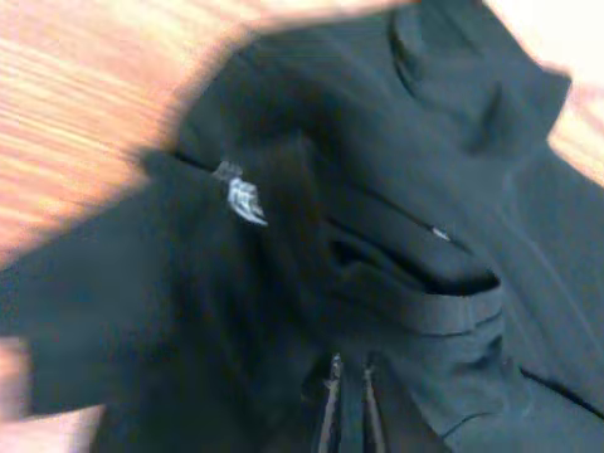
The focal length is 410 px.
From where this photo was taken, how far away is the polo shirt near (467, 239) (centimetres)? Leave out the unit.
20.9

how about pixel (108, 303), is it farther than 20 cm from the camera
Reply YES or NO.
NO

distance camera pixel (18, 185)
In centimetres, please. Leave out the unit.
17.4

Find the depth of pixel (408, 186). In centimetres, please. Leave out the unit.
20.9

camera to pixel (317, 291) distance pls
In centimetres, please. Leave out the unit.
18.3

